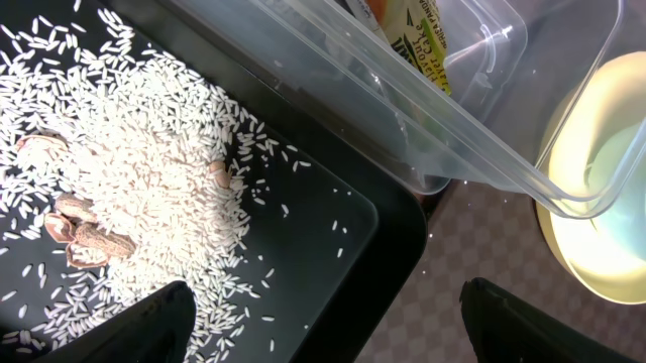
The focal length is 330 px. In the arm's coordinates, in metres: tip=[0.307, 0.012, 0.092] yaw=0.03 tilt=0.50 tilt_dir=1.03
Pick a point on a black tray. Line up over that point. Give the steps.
Black tray: at (333, 292)
Where the gripper would land: (274, 233)
Offset right in the picture ≈ 0.036 m
Offset up in the picture ≈ -0.039 m
Picture right, in the arm's axes = (cos(yaw), sin(yaw)) = (cos(0.03), sin(0.03)) = (1.000, 0.030)
Picture up, in the arm's axes = (-sin(yaw), cos(yaw)) = (-0.030, 1.000)
Move = offset right · picture right + offset up · picture up = 0.036 · (1.000, 0.030) + (-0.039) · (-0.030, 1.000) = (0.037, -0.038) m
New position = tip + move = (0.307, 0.012) + (0.037, -0.038) = (0.344, -0.026) m
Distance to move = √(0.037² + (-0.038)²) = 0.053 m
Lined up before the move (within 0.02 m)? 0.053 ≥ 0.02, so no
